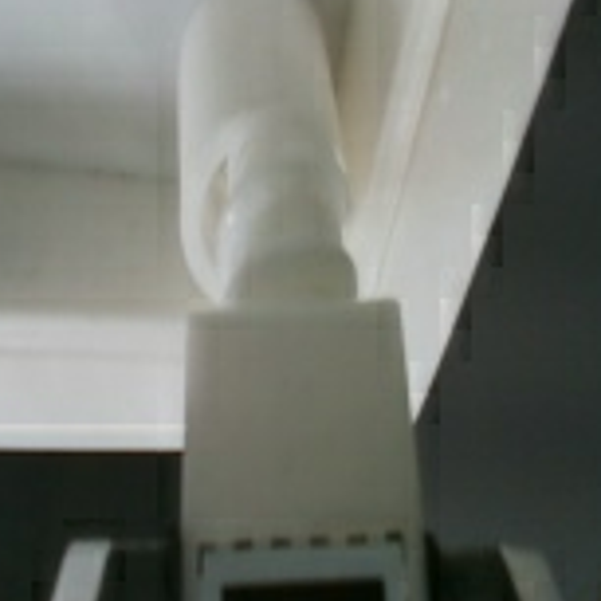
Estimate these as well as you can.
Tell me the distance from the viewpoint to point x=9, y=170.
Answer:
Point x=9, y=170 sits 12.9 centimetres from the camera.
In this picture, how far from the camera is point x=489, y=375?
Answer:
Looking through the camera, point x=489, y=375 is about 20.5 centimetres away.
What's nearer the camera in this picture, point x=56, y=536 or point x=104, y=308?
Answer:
Of the two, point x=56, y=536 and point x=104, y=308, the one nearest the camera is point x=104, y=308.
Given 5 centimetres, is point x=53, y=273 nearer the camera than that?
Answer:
no
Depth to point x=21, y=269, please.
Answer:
From the viewpoint of this photo, point x=21, y=269 is 12.2 centimetres away.
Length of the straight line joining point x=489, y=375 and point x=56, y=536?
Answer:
In the real scene, point x=489, y=375 and point x=56, y=536 are separated by 14.9 centimetres, point to point.
